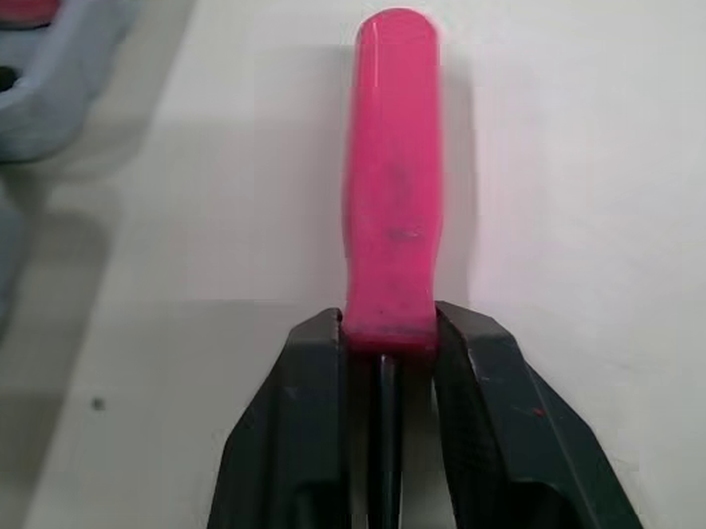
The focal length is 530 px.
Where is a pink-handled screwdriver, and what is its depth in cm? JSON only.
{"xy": [393, 174], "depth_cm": 9.5}
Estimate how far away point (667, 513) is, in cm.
8.5
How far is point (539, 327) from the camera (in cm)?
10.1
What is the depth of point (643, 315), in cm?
10.3
